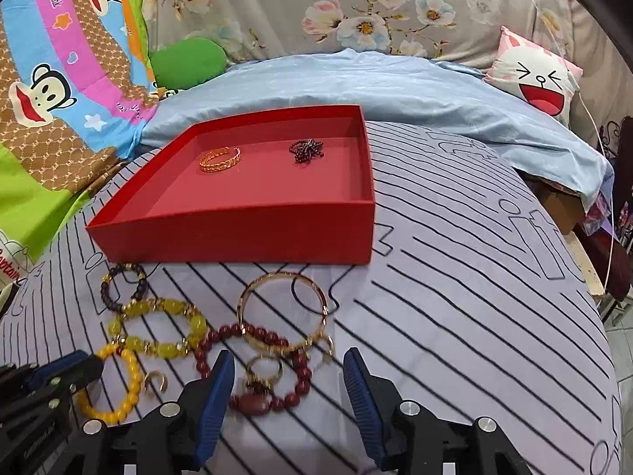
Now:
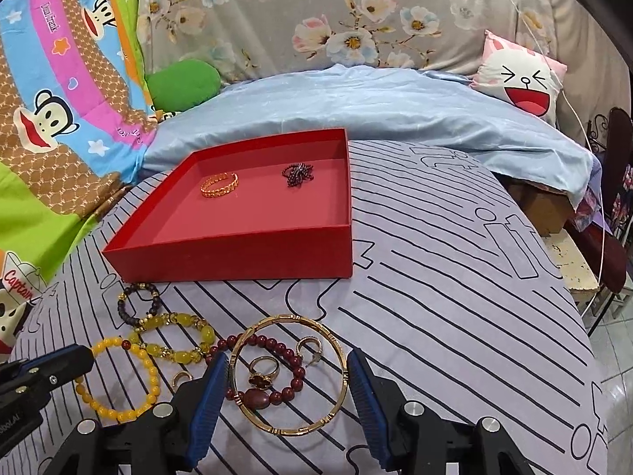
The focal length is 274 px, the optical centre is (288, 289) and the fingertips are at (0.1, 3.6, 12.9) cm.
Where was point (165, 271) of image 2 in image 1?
[155, 248]
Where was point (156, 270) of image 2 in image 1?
[145, 247]
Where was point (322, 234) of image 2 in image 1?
[336, 211]
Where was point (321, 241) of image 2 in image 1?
[334, 219]
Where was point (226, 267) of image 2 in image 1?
[224, 246]
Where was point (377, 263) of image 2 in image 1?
[398, 251]
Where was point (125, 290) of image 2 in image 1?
[111, 271]
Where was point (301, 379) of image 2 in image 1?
[307, 382]
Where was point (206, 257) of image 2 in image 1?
[201, 234]
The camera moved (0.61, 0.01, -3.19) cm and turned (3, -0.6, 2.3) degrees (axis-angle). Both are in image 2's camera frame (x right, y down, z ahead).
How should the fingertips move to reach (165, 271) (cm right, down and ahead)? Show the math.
Match in image 1: (155, 248)
Lens distortion: too large to triangulate
Estimated depth ~ 23.7 cm
Right of the camera ~ -11.6 cm
Down from the camera ~ -1.7 cm
From the fingertips = (right, down, depth) - fingertips = (-11.6, -1.7, 23.7) - (0.1, 3.6, 12.9) = (-11.7, -5.3, 10.8) cm
Would closing now pinch that exact spot? no
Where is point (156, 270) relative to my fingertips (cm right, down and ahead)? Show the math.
Match in image 1: (145, 247)
Lens distortion: too large to triangulate
Estimated depth ~ 23.8 cm
Right of the camera ~ -12.5 cm
Down from the camera ~ -1.9 cm
From the fingertips = (right, down, depth) - fingertips = (-12.5, -1.9, 23.8) - (0.1, 3.6, 12.9) = (-12.6, -5.5, 10.9) cm
Would closing now pinch that exact spot? no
